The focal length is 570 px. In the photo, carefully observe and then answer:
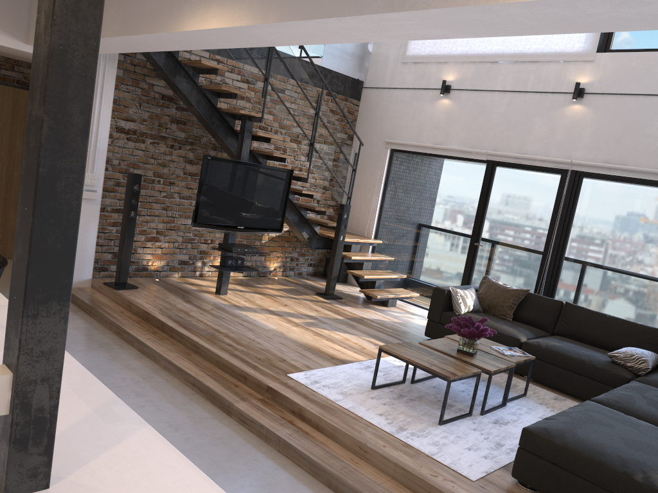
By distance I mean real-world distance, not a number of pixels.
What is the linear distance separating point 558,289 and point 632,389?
2.26 m

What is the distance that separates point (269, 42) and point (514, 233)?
14.7 feet

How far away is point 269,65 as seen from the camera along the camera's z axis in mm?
5927

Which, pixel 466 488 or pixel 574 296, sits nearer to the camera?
pixel 466 488

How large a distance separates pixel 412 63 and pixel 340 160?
74.4 inches

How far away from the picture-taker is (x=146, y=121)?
618cm

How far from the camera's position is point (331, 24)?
8.53 ft

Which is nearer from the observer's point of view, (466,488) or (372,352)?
(466,488)

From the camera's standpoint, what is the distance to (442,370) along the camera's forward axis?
156 inches

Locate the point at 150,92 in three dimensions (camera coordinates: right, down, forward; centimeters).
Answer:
(-192, -175, 614)

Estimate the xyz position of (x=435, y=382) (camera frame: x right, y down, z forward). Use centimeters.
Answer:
(88, 106, 473)

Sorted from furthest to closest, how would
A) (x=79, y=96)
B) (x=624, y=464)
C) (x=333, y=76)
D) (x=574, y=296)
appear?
(x=333, y=76)
(x=574, y=296)
(x=624, y=464)
(x=79, y=96)

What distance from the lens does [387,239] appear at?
318 inches

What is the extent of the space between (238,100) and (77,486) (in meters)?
6.08

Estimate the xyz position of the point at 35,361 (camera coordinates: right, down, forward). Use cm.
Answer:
(-65, 24, 127)

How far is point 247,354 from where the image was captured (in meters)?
4.63

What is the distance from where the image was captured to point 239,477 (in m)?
3.20

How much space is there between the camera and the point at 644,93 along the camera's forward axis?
575cm

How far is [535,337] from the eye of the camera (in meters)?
5.58

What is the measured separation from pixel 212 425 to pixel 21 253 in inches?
109

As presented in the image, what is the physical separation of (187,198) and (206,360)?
271 cm

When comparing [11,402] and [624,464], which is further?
[624,464]

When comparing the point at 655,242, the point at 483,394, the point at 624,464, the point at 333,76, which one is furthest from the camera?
the point at 333,76
